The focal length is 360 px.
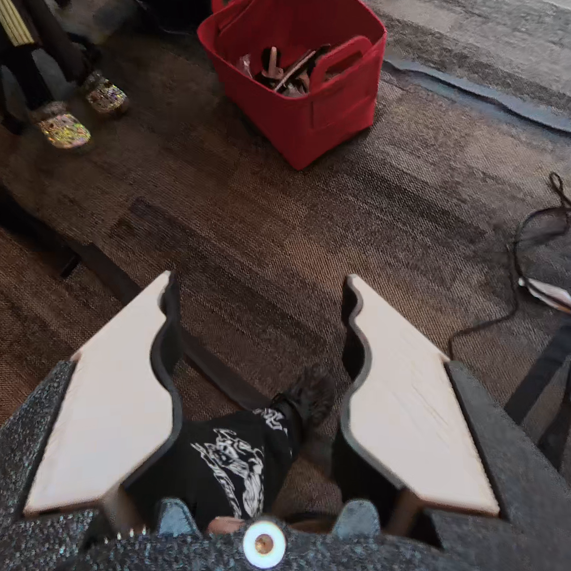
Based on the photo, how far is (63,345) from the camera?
3.370ft

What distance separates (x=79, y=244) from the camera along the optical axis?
1138 millimetres

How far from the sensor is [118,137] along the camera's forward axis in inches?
49.96

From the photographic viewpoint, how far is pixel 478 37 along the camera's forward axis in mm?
1271

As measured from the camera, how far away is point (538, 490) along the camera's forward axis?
63 millimetres

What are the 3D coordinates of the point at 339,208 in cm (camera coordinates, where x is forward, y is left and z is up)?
(110.7, -15.0, 21.5)

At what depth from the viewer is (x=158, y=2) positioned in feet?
4.490

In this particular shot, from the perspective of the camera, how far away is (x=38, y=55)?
1441 millimetres

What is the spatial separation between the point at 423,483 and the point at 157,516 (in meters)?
0.048

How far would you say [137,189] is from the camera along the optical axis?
3.901 feet

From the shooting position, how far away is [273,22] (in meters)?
1.181

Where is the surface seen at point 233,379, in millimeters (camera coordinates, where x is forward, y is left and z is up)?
(958, 148, -265)

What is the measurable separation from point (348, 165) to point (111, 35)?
1.092 m

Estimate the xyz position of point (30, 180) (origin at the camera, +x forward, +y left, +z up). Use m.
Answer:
(1.240, 0.902, 0.355)
